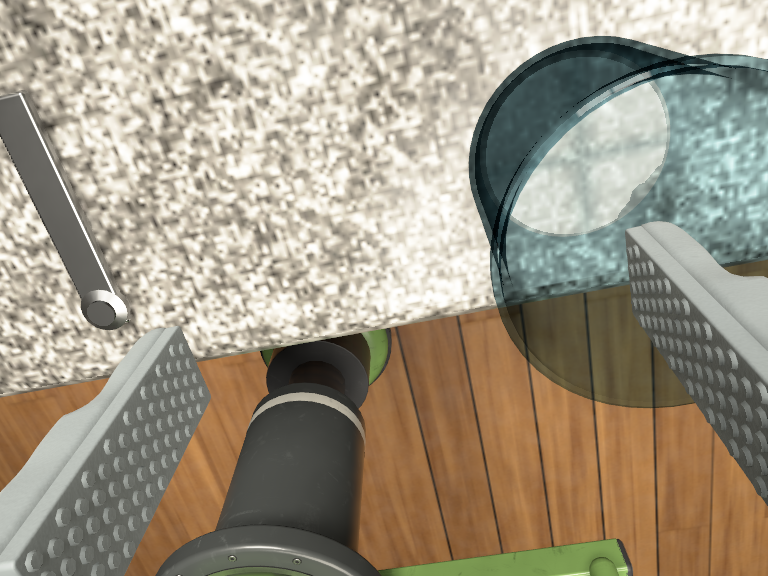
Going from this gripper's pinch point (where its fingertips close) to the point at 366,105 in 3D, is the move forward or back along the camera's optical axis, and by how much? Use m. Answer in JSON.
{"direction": "forward", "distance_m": 0.130}

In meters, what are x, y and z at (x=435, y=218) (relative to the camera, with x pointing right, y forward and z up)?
(0.025, 0.299, 0.034)

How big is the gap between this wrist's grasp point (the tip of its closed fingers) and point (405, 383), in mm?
1337

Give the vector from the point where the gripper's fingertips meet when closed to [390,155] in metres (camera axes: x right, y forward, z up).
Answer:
(-0.001, 0.140, 0.069)

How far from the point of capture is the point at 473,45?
26.3 centimetres

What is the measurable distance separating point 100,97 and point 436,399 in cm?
128.4

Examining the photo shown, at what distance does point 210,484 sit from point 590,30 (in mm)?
1594

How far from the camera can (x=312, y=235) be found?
30.4 centimetres

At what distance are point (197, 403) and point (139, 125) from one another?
0.589ft

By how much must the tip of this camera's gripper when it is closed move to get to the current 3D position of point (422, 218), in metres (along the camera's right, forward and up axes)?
(0.014, 0.153, 0.041)

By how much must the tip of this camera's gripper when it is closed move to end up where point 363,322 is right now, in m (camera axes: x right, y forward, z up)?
(-0.015, 0.181, -0.011)

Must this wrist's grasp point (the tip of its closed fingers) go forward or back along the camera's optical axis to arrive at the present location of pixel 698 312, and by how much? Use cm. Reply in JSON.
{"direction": "back", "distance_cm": 4.6}

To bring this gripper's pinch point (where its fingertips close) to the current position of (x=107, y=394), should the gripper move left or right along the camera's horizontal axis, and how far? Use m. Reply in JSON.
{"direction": "left", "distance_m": 0.060}

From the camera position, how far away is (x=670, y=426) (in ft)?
4.95

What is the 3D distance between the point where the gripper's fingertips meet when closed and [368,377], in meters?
0.53

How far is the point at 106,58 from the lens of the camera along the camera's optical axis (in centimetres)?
26.8

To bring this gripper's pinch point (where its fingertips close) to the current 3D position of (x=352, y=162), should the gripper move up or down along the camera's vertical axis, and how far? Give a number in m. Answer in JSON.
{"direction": "up", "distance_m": 0.066}

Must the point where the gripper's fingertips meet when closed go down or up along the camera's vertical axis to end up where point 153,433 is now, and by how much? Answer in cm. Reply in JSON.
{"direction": "down", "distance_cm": 2.2}

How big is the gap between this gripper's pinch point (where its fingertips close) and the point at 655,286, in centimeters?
5.6

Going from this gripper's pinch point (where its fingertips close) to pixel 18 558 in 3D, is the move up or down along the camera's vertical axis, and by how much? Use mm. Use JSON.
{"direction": "down", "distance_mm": 31}
